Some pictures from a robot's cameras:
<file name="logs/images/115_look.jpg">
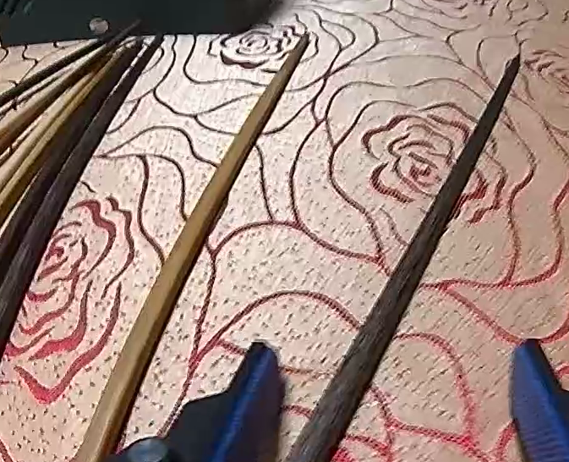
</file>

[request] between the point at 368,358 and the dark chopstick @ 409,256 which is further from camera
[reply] Seen from the camera, of the point at 368,358 and the dark chopstick @ 409,256 the further one is the dark chopstick @ 409,256.
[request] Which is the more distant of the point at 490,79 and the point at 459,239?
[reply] Comparing the point at 490,79 with the point at 459,239, the object at greater depth is the point at 490,79.
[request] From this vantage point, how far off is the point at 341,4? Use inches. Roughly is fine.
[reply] Looking through the camera, the point at 341,4 is about 13 in away.
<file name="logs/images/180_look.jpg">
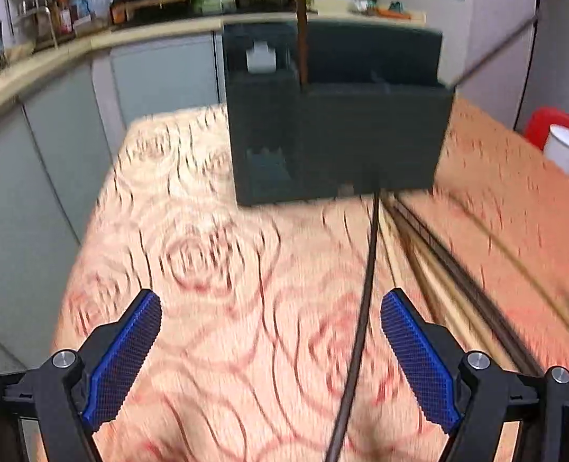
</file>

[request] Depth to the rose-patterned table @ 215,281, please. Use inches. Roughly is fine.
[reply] From where the picture was taken, the rose-patterned table @ 215,281 is about 9 in away.
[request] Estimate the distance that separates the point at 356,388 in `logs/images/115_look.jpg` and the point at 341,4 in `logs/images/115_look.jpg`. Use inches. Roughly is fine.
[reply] The distance from the point at 356,388 in `logs/images/115_look.jpg` to the point at 341,4 in `logs/images/115_look.jpg` is 11 in.
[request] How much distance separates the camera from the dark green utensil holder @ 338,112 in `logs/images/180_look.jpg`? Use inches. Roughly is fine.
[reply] From the lens, the dark green utensil holder @ 338,112 in `logs/images/180_look.jpg` is about 10 in away.
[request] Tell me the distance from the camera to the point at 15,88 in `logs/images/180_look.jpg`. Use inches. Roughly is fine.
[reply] The z-distance from the camera to the point at 15,88 in `logs/images/180_look.jpg` is 19 in.
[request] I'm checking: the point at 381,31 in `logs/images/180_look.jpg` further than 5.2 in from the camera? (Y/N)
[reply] Y
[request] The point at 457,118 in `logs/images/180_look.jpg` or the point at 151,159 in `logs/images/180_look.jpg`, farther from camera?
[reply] Looking at the point at 457,118 in `logs/images/180_look.jpg` and the point at 151,159 in `logs/images/180_look.jpg`, the one further back is the point at 457,118 in `logs/images/180_look.jpg`.
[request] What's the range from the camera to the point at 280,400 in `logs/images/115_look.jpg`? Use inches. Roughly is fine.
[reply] The camera sees the point at 280,400 in `logs/images/115_look.jpg` at a depth of 5 in.
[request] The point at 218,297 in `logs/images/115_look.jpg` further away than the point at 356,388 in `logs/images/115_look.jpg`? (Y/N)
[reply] Y
